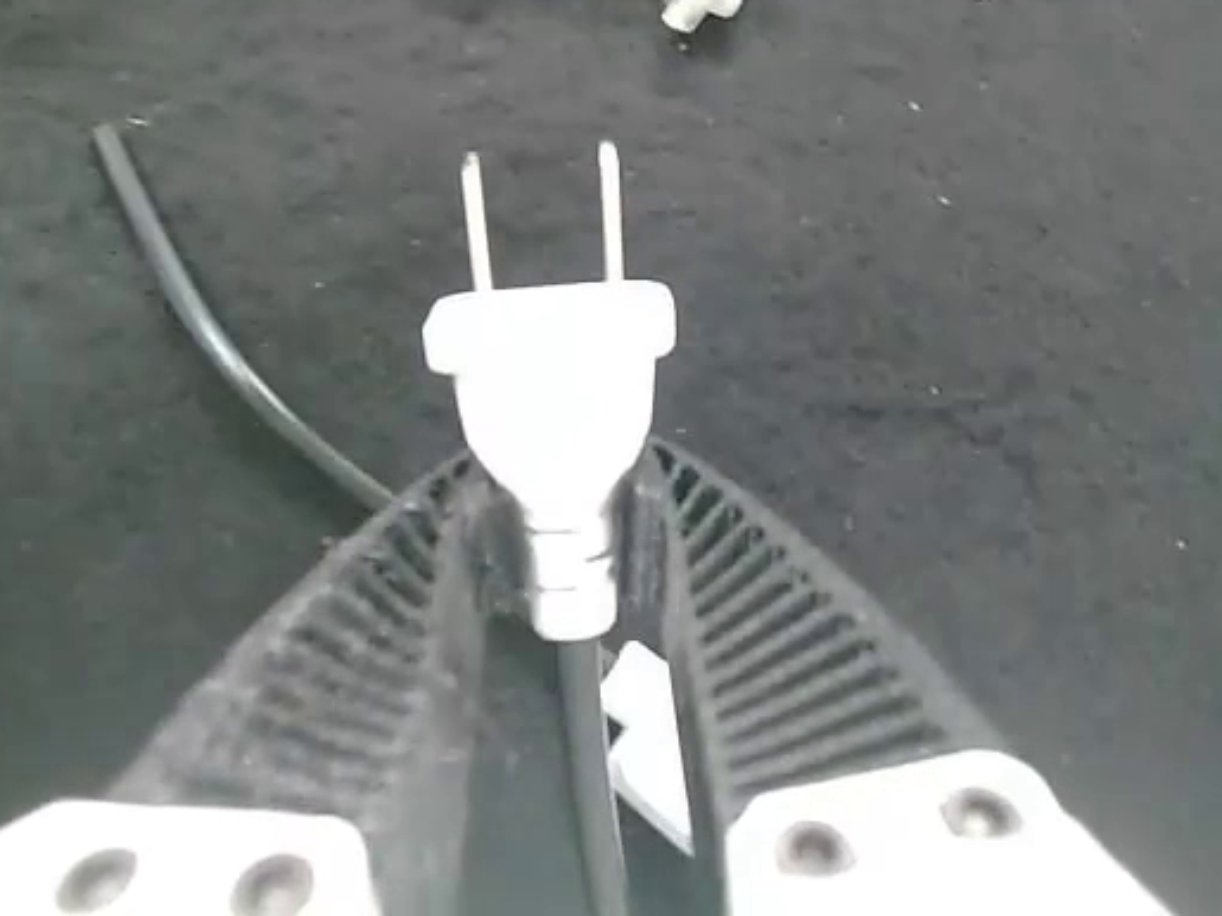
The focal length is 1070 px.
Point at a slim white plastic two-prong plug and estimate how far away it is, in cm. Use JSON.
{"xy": [549, 364], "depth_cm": 12.1}
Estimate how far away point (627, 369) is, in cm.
12.2
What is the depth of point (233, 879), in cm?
7.1
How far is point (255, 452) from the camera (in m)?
0.178
